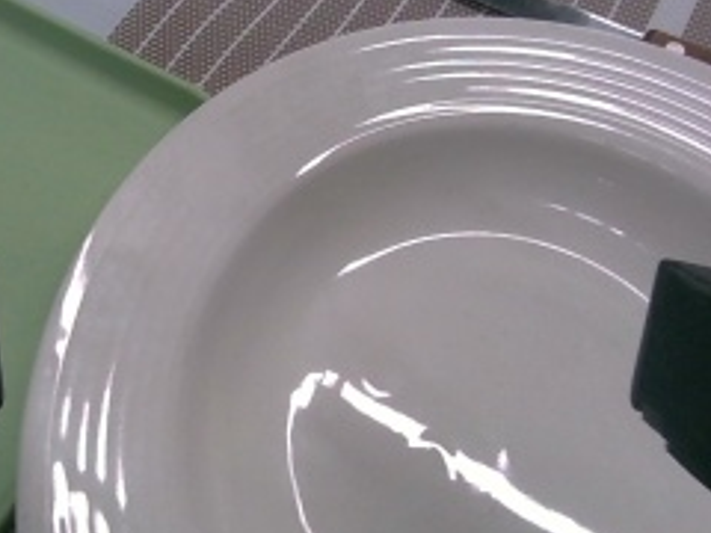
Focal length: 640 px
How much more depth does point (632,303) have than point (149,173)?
~3.1 cm.
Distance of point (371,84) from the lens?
~16.9 cm.
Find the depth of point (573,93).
~17.7 cm.
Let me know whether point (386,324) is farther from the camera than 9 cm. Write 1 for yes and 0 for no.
1
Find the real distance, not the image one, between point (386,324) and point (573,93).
~7.8 cm.
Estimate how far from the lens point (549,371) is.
~17.0 cm.
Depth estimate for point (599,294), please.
~17.8 cm.
